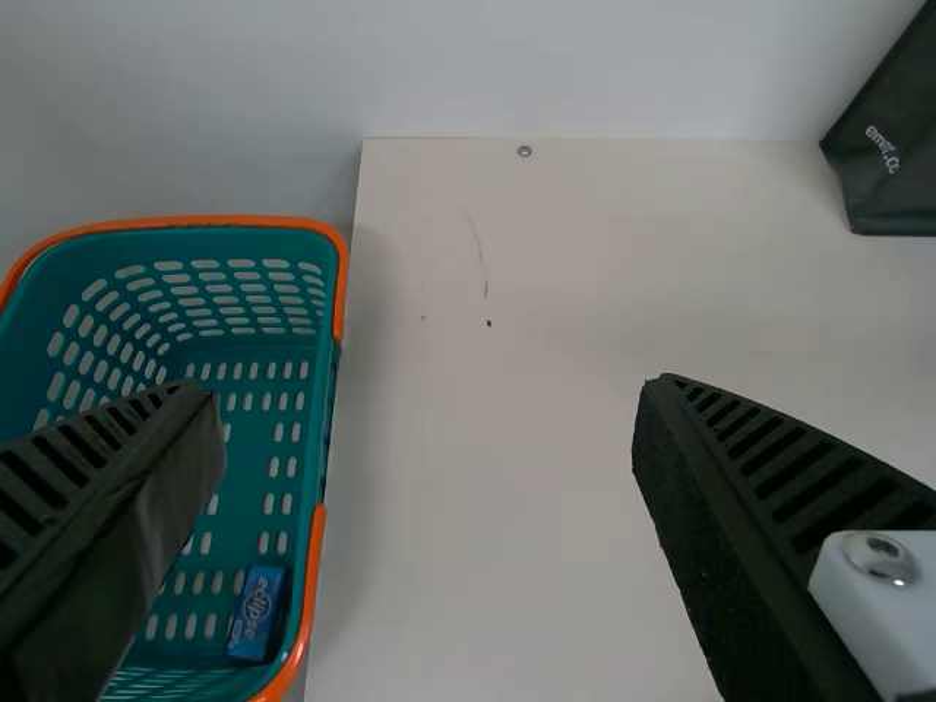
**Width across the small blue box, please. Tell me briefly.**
Side to side, the width of the small blue box is about 1.5 inches.

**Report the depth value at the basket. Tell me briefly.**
The basket has a depth from the camera of 21.4 inches.

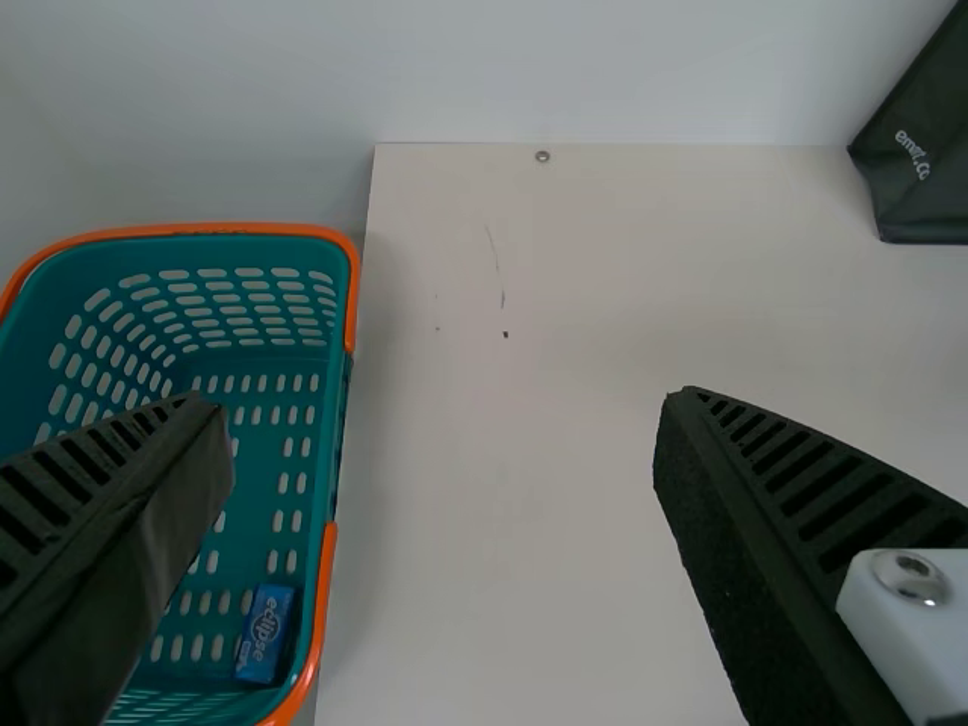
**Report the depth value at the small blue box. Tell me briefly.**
The small blue box has a depth from the camera of 19.7 inches.

